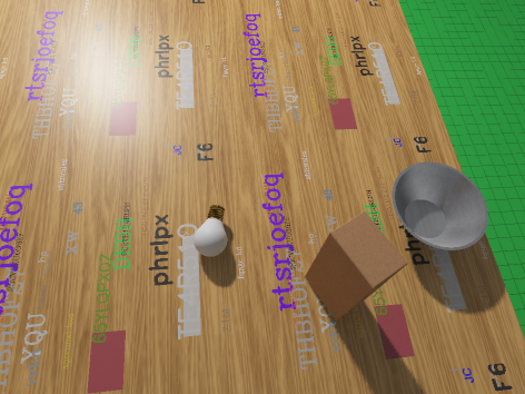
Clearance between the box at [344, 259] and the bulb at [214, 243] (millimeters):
88
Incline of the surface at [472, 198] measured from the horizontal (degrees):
58
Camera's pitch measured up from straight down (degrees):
28
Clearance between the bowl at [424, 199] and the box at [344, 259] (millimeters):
67
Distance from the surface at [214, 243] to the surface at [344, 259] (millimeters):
140
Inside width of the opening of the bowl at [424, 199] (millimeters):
100
